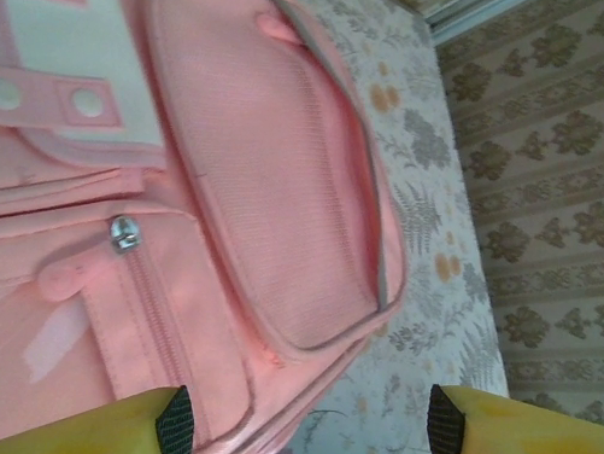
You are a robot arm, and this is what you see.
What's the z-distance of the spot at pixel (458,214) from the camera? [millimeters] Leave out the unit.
710
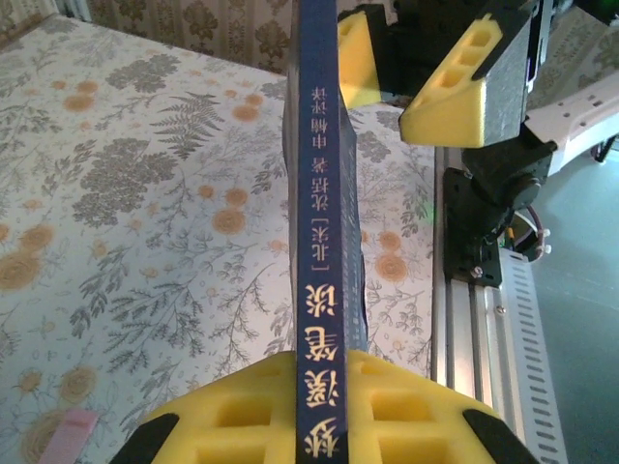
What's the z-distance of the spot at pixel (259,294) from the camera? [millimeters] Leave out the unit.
403
